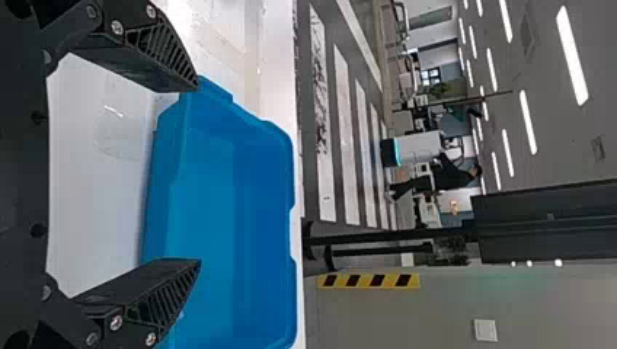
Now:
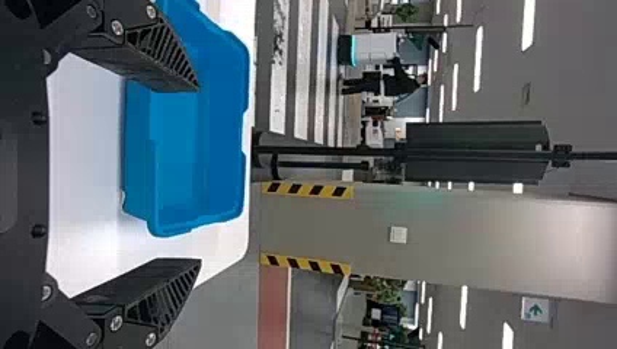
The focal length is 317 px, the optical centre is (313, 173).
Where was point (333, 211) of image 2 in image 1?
[400, 304]
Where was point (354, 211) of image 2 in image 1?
[425, 303]
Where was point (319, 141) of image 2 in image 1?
[372, 225]
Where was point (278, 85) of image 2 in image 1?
[325, 173]
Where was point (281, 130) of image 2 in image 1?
[332, 217]
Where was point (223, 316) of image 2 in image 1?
out of view
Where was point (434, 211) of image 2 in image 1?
[525, 297]
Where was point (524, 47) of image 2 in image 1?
[580, 101]
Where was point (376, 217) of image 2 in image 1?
[452, 309]
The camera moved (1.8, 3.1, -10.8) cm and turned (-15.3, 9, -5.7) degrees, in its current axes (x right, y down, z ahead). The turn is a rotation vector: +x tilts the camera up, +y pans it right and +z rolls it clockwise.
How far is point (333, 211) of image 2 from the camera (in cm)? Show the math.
Same point in image 1: (400, 304)
Lens distortion: small
Without the rotation = (400, 304) rotated by (15.3, -9, 5.7) degrees = (336, 215)
Disparity in y = 215 − 211 = 4 px, too small to triangulate
Depth by eye ≈ 259.9 cm
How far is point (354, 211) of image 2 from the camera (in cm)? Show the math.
Same point in image 1: (425, 303)
Lens distortion: small
Without the rotation = (425, 303) rotated by (15.3, -9, 5.7) degrees = (358, 216)
Disparity in y = 216 − 211 = 5 px, too small to triangulate
Depth by eye ≈ 256.1 cm
